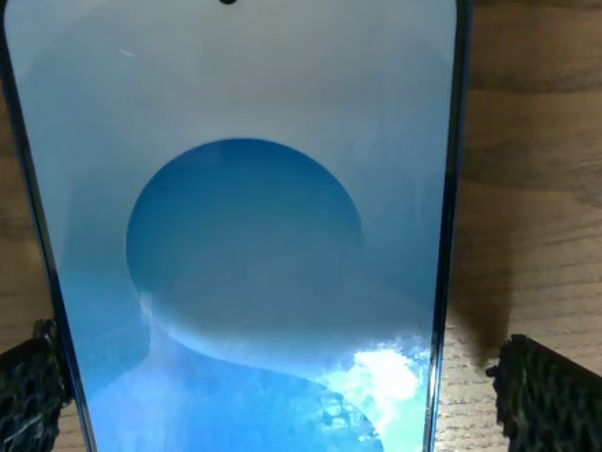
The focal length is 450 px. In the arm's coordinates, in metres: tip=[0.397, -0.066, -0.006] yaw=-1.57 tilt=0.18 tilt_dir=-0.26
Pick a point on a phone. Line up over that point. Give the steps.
Phone: at (233, 91)
Spot straight below the gripper: (282, 363)
Gap right in the picture ≈ -0.009 m
Gap up in the picture ≈ 0.057 m
Picture right, in the arm's axes = (cos(yaw), sin(yaw)) = (cos(-1.57), sin(-1.57)) = (0.001, -1.000)
Picture up, in the arm's axes = (-sin(yaw), cos(yaw)) = (1.000, 0.001)
Move = gap right × picture right + gap up × picture up = -0.009 × (0.001, -1.000) + 0.057 × (1.000, 0.001) = (0.057, 0.009) m
Target = tip + move = (0.397, -0.066) + (0.057, 0.009) = (0.454, -0.057) m
Length of the move = √(0.057² + 0.009²) = 0.058 m
Lined up before moving (within 0.02 m)? 0.058 ≥ 0.02, so no
